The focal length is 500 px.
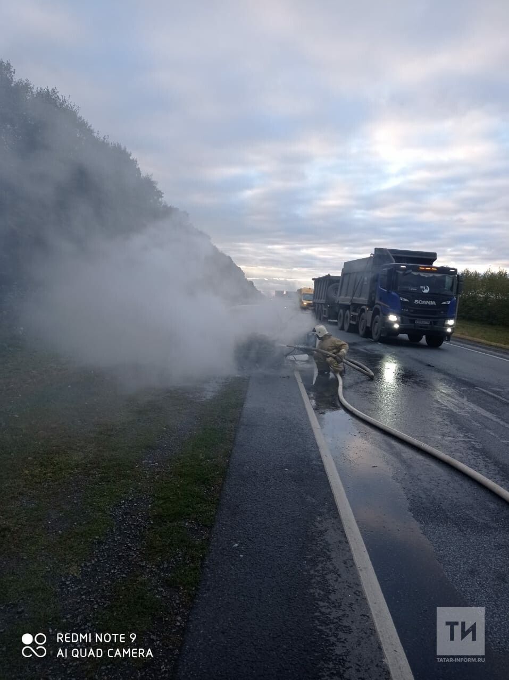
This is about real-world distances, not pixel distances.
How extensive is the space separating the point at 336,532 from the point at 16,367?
23.9 ft

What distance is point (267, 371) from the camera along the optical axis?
10.8 meters

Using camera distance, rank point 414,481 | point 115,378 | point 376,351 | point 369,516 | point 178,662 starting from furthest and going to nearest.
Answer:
1. point 376,351
2. point 115,378
3. point 414,481
4. point 369,516
5. point 178,662

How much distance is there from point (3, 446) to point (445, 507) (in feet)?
14.2

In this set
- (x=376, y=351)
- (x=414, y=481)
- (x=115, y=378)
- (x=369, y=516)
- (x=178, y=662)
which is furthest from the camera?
(x=376, y=351)

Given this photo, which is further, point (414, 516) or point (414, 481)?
point (414, 481)

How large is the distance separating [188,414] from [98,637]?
14.1 feet

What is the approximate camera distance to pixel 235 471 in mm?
4910

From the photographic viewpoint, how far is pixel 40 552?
130 inches

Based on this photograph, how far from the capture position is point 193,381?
29.9 ft

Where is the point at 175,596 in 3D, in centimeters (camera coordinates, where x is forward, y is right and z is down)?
(290, -45, 148)

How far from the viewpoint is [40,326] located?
12.8 metres

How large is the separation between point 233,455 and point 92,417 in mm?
2166

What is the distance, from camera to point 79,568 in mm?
3154

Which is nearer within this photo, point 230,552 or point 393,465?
point 230,552

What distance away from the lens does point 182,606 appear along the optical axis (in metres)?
2.82

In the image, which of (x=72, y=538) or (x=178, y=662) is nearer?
(x=178, y=662)

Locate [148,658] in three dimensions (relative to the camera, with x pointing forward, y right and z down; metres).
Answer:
(2.44, -0.51, 1.55)

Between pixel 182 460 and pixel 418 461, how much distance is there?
2.58 m

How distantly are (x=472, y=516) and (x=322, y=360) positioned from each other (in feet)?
21.3

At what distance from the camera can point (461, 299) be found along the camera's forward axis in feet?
110

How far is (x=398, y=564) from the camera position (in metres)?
3.39

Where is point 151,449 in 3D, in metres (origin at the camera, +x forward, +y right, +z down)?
(5.38, -1.10, 1.17)
